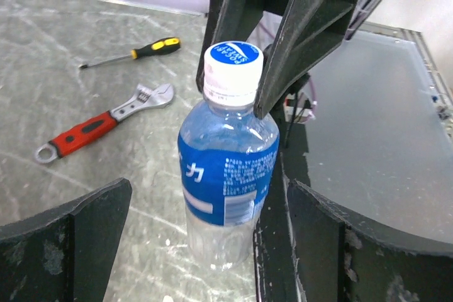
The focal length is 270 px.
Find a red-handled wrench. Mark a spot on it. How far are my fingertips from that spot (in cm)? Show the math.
Where the fingertips would meet: pixel (207, 184), depth ≈ 14.9 cm
Red-handled wrench: pixel (148, 99), depth ≈ 49.5 cm
Ahead = object depth - fingertip depth = 49.5 - 14.9 = 34.6 cm
Right of the fingertips ≈ -12.3 cm
Down from the fingertips ≈ -11.5 cm
Straight-line distance = √(ahead² + right² + down²) = √(34.6² + (-12.3)² + (-11.5)²) = 38.5 cm
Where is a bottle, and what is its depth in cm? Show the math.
Location: (228, 141)
Edge pixels: (178, 143), (273, 166)
Span in pixels = √((273 - 178)² + (166 - 143)²) = 98 px
Physical span ≈ 5.9 cm
Distance = focal length · physical span / span in pixels = 270 · 5.9 / 98 = 16.3 cm
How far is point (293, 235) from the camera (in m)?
0.443
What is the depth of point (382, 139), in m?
0.589
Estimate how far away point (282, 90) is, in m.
0.153
